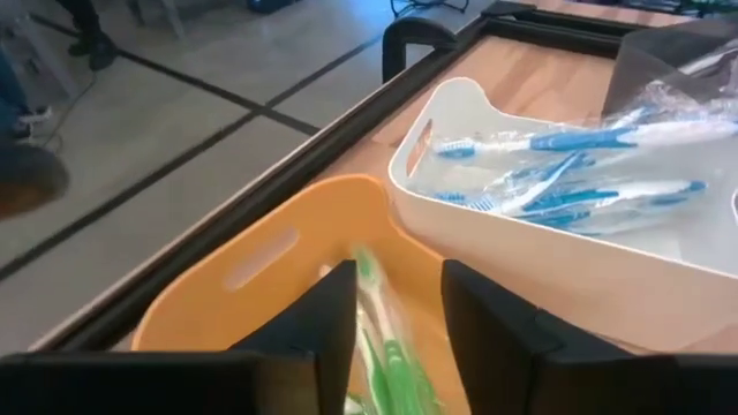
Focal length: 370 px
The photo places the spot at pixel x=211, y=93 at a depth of 2.30 metres.
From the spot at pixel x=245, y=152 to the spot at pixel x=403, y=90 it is 1.59 metres.
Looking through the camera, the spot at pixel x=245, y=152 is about 1.86 metres away.
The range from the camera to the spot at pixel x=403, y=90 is 0.42 metres.
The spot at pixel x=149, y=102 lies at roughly 2.29 metres from the camera.
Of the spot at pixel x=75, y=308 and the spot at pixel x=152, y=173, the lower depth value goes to the spot at pixel x=75, y=308.
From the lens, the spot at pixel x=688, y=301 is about 0.17 metres away.
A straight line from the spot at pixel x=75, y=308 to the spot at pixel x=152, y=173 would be 0.72 metres long.
